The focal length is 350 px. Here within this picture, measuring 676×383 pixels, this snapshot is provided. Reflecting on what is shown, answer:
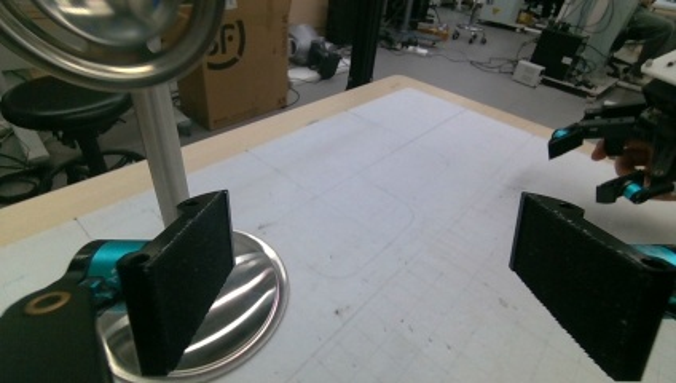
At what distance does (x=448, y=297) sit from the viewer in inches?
11.76

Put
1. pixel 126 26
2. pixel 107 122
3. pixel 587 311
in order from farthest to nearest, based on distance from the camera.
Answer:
pixel 107 122 > pixel 126 26 > pixel 587 311

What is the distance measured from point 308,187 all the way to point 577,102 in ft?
10.318

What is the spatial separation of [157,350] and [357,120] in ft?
1.715

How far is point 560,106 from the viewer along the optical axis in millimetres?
2650

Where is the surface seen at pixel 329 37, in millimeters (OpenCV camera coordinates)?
(-85, -1425, 3195)

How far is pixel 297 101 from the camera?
2.238 metres

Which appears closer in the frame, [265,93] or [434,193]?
[434,193]

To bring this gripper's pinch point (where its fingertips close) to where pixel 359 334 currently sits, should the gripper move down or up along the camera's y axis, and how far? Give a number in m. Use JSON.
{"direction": "down", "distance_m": 0.101}

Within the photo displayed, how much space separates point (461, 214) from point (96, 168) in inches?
48.09

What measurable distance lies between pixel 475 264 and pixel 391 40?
3652mm

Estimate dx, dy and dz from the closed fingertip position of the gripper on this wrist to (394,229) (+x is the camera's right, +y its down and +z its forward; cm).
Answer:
(4.9, 3.2, 24.9)

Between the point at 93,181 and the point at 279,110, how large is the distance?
1786mm

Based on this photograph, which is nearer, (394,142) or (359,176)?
(359,176)

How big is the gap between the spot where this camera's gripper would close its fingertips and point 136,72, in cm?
10.8

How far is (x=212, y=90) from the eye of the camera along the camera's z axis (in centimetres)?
172.2

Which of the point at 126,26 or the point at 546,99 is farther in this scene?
the point at 546,99

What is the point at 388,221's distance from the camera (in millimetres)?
371

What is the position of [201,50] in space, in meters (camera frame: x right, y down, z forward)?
(-0.058, -0.060, 0.146)

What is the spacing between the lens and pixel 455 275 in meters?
0.319

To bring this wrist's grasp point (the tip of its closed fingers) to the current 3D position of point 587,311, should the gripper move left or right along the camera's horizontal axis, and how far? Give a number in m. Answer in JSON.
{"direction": "right", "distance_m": 0.043}

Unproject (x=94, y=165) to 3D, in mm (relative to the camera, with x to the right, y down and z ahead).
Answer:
(-812, -88, 1145)

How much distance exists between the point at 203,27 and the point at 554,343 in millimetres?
323

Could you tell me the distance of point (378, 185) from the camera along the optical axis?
1.381 feet

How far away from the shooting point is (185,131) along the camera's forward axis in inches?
69.10

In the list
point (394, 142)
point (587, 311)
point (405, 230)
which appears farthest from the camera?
point (394, 142)

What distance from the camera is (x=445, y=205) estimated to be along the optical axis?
0.404m
